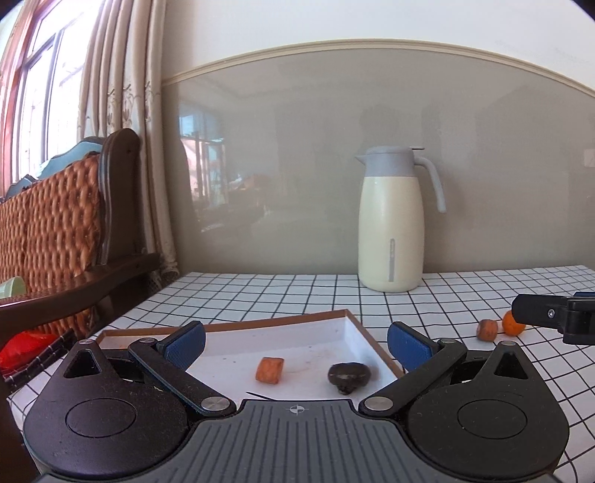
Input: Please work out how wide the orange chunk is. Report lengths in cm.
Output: 2.7 centimeters
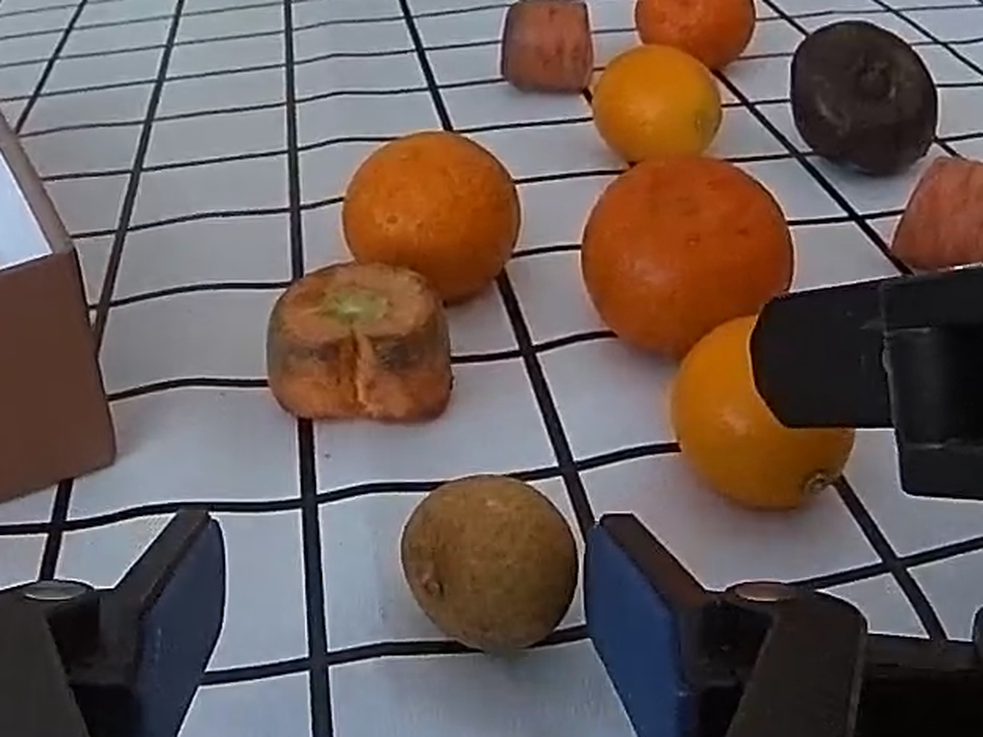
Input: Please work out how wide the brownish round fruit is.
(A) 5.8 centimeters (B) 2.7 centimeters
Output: (B) 2.7 centimeters
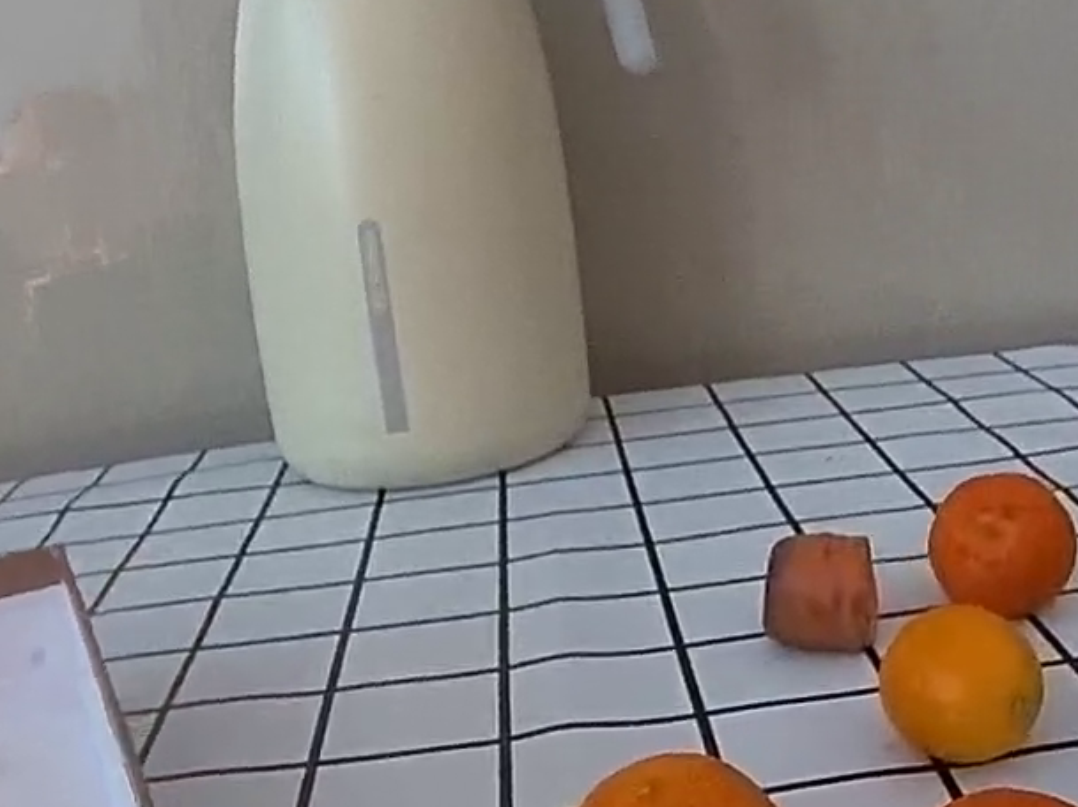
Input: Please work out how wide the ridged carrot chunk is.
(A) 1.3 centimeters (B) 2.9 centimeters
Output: (B) 2.9 centimeters
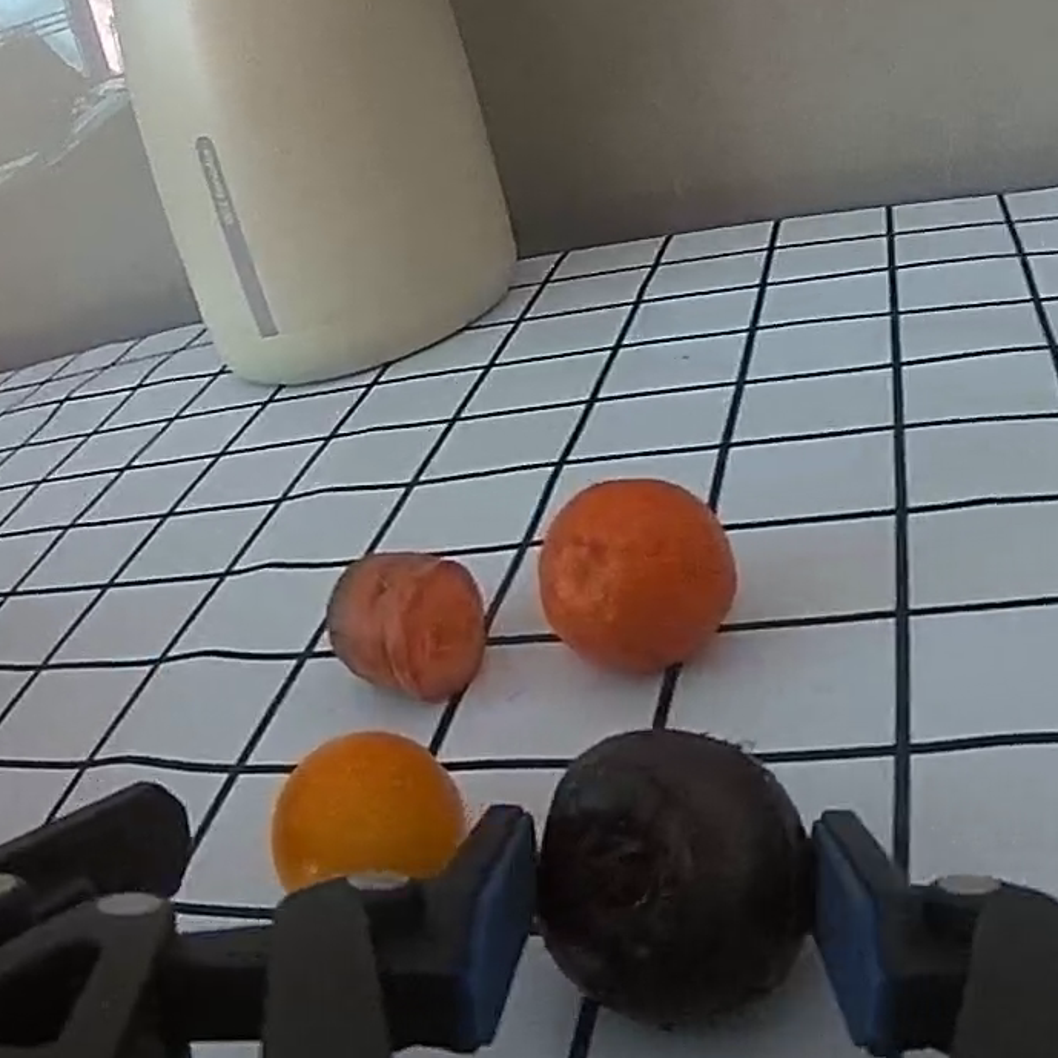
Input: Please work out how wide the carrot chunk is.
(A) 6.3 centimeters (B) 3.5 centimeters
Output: (B) 3.5 centimeters
